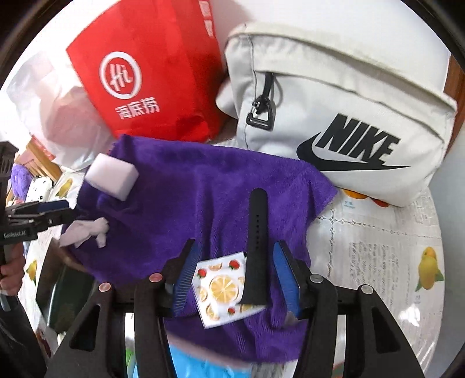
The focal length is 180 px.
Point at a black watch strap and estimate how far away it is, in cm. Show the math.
Position in the image: (257, 241)
Opposite edges: (246, 245), (268, 247)
Apparent size = sqrt((268 - 246)^2 + (247 - 245)^2) = 22 px
Physical size: about 2.3 cm
Depth = focal length * physical size / apparent size = 180 * 2.3 / 22 = 18.8 cm
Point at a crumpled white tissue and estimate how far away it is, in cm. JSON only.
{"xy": [87, 229], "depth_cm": 18.9}
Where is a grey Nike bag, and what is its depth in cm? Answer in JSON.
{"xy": [343, 122], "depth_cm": 14.2}
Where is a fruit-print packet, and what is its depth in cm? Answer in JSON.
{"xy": [220, 290], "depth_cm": 14.8}
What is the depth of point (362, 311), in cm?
4.7
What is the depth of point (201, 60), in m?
0.18
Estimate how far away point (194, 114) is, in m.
0.23
